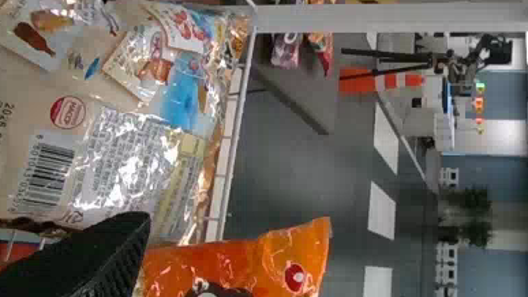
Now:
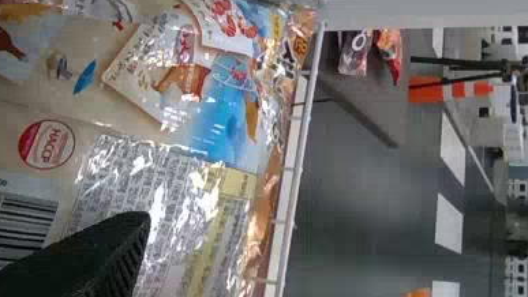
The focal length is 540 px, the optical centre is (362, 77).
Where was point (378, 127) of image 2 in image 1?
[310, 115]
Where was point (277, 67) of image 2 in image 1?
[220, 61]
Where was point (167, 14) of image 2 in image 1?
[144, 24]
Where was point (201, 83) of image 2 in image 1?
[167, 73]
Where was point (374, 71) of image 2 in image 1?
[305, 62]
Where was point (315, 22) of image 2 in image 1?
[249, 26]
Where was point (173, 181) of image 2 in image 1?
[148, 140]
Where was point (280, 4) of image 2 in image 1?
[222, 14]
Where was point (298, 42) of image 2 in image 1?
[235, 42]
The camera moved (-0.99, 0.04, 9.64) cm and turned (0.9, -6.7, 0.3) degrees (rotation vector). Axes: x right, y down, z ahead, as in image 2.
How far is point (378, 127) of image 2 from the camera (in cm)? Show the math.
Match in image 1: (310, 115)
Lens distortion: small
Without the rotation = (310, 115) rotated by (-0.9, 6.7, -0.3) degrees = (374, 123)
Parallax in x = 374 - 378 = -4 px, too small to triangulate
Estimated depth ≈ 136.1 cm
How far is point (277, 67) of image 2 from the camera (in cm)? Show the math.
Match in image 1: (220, 61)
Lens distortion: small
Without the rotation = (220, 61) rotated by (-0.9, 6.7, -0.3) degrees = (286, 70)
Parallax in x = 286 - 277 = 9 px, too small to triangulate
Estimated depth ≈ 25.2 cm
